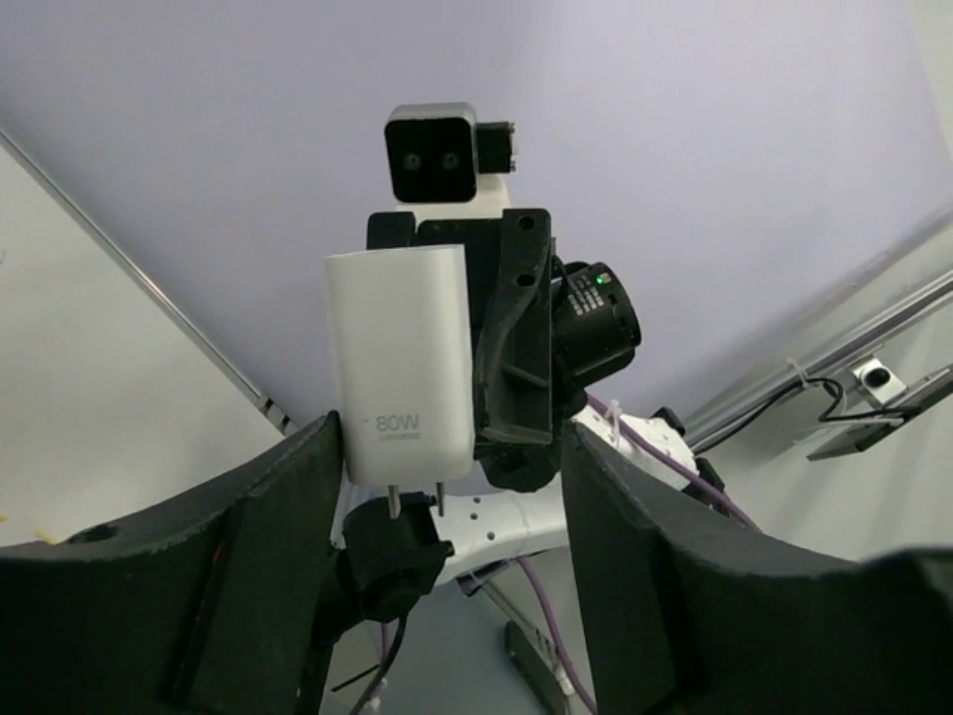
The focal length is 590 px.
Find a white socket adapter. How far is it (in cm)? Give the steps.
Location: (398, 304)
Edges: (393, 248), (413, 484)
Size in the image = √((413 - 393)² + (484 - 248)²) = 237 px
Physical size ≈ 5.7 cm
Depth = focal length · physical size / size in the image = 590 · 5.7 / 237 = 14.2 cm
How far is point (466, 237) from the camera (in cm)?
26.7
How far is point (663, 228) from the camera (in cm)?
70.3
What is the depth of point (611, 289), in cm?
34.0
